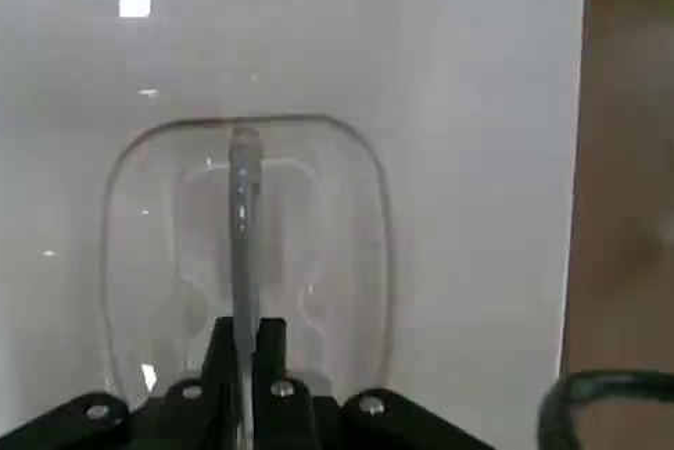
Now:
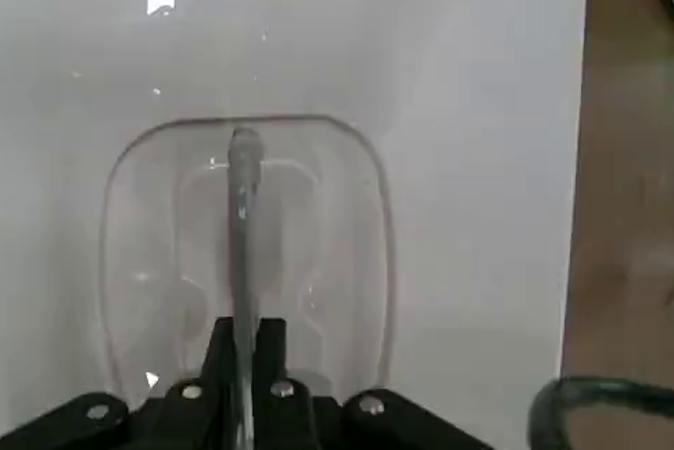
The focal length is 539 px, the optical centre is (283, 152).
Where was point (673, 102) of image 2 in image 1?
out of view
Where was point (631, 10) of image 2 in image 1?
out of view
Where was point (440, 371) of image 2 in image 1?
[467, 301]
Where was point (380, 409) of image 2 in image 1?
on the gripper
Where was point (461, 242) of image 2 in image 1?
[483, 164]
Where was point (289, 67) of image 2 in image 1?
out of view
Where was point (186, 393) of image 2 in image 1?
on the gripper
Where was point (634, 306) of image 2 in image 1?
[669, 276]
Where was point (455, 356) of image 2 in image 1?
[482, 285]
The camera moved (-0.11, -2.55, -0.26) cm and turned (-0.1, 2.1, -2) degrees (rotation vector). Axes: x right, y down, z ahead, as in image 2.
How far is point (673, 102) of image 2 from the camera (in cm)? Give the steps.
In image 1: out of view, so can't triangulate
Depth ≈ 58.6 cm
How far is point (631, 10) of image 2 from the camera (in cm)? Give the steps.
In image 1: out of view, so can't triangulate
Depth ≈ 54.7 cm
